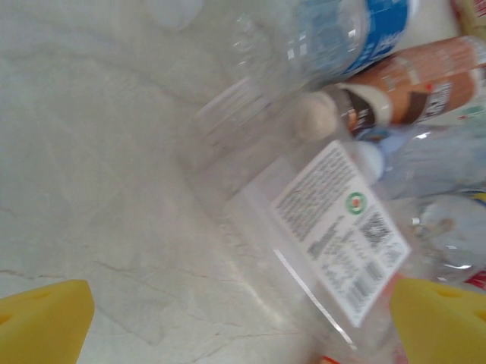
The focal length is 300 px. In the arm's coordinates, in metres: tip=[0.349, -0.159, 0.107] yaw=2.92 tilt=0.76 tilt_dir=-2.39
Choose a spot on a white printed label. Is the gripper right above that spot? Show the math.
White printed label: pixel (329, 211)
Spot straight below the gripper: (168, 265)
Gap right in the picture ~ 0.072 m
Gap up in the picture ~ 0.029 m
Picture right, in the arm's axes = (cos(yaw), sin(yaw)) = (cos(2.92), sin(2.92)) = (-0.976, 0.220)
Picture up, in the arm's axes = (-sin(yaw), cos(yaw)) = (-0.220, -0.976)
Move = gap right * picture right + gap up * picture up = 0.072 * (-0.976, 0.220) + 0.029 * (-0.220, -0.976) = (-0.077, -0.012) m
Target = tip + move = (0.349, -0.159) + (-0.077, -0.012) = (0.272, -0.171) m
Distance to move = sqrt((-0.077)**2 + (-0.012)**2) = 0.078 m
Lined up (within 0.02 m)? 0.078 >= 0.02, so no
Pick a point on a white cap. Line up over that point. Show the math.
White cap: pixel (316, 113)
Spot straight below the gripper: (168, 265)
Gap right in the picture ~ 0.083 m
Gap up in the picture ~ 0.094 m
Picture right, in the arm's axes = (cos(yaw), sin(yaw)) = (cos(2.92), sin(2.92)) = (-0.976, 0.220)
Picture up, in the arm's axes = (-sin(yaw), cos(yaw)) = (-0.220, -0.976)
Move = gap right * picture right + gap up * picture up = 0.083 * (-0.976, 0.220) + 0.094 * (-0.220, -0.976) = (-0.102, -0.073) m
Target = tip + move = (0.349, -0.159) + (-0.102, -0.073) = (0.247, -0.232) m
Distance to move = sqrt((-0.102)**2 + (-0.073)**2) = 0.125 m
Lined up already (within 0.02 m)? 0.125 >= 0.02, so no
